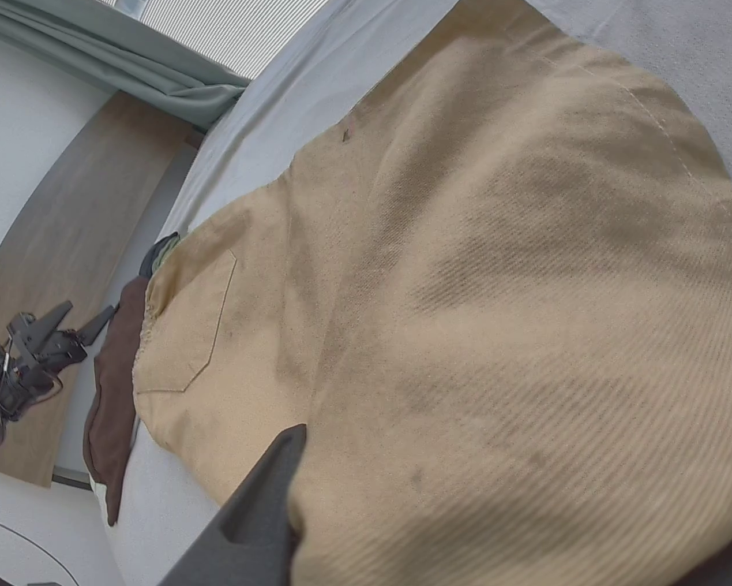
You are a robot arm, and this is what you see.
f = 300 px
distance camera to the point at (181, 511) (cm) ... 18.6
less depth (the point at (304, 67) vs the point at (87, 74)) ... point at (304, 67)
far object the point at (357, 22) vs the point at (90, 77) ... point at (90, 77)
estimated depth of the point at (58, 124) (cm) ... 65.7
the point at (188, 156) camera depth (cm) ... 106.3
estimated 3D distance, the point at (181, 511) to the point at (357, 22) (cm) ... 62.6
